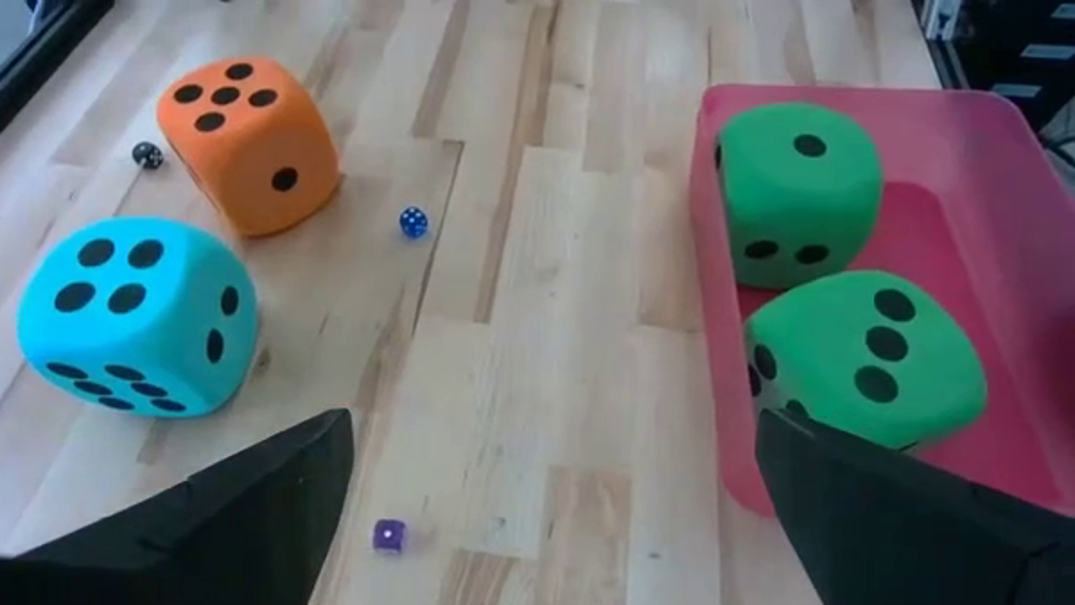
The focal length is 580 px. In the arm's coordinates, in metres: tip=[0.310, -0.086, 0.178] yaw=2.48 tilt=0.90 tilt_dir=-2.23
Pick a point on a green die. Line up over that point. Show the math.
Green die: pixel (862, 352)
Going straight down, the gripper lands at: (531, 581)
Gap right in the picture ≈ 0.138 m
Gap up in the picture ≈ 0.076 m
Picture right, in the arm's axes = (cos(yaw), sin(yaw)) = (cos(2.48), sin(2.48)) = (-0.789, 0.614)
Picture up, in the arm's axes = (-sin(yaw), cos(yaw)) = (-0.614, -0.789)
Move = gap right × picture right + gap up × picture up = 0.138 × (-0.789, 0.614) + 0.076 × (-0.614, -0.789) = (-0.156, 0.025) m
Goal = tip + move = (0.310, -0.086) + (-0.156, 0.025) = (0.154, -0.061) m
Length of the move = √((-0.156)² + 0.025²) = 0.158 m
Lined up before moving (within 0.02 m)? 0.158 ≥ 0.02, so no
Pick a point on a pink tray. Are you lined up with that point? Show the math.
Pink tray: pixel (973, 236)
Going straight down, the gripper lands at: (531, 581)
Gap right in the picture ≈ 0.285 m
Gap up in the picture ≈ 0.198 m
Picture right, in the arm's axes = (cos(yaw), sin(yaw)) = (cos(2.48), sin(2.48)) = (-0.789, 0.614)
Picture up, in the arm's axes = (-sin(yaw), cos(yaw)) = (-0.614, -0.789)
Move = gap right × picture right + gap up × picture up = 0.285 × (-0.789, 0.614) + 0.198 × (-0.614, -0.789) = (-0.346, 0.019) m
Goal = tip + move = (0.310, -0.086) + (-0.346, 0.019) = (-0.036, -0.067) m
Length of the move = √((-0.346)² + 0.019²) = 0.347 m
Lined up (within 0.02 m)? 0.347 ≥ 0.02, so no
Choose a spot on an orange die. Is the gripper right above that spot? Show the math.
Orange die: pixel (239, 117)
Going straight down, the gripper lands at: (531, 581)
Gap right in the picture ≈ -0.161 m
Gap up in the picture ≈ 0.232 m
Picture right, in the arm's axes = (cos(yaw), sin(yaw)) = (cos(2.48), sin(2.48)) = (-0.789, 0.614)
Picture up, in the arm's axes = (-sin(yaw), cos(yaw)) = (-0.614, -0.789)
Move = gap right × picture right + gap up × picture up = -0.161 × (-0.789, 0.614) + 0.232 × (-0.614, -0.789) = (-0.015, -0.282) m
Goal = tip + move = (0.310, -0.086) + (-0.015, -0.282) = (0.295, -0.368) m
Length of the move = √((-0.015)² + (-0.282)²) = 0.282 m
Lined up (within 0.02 m)? 0.282 ≥ 0.02, so no
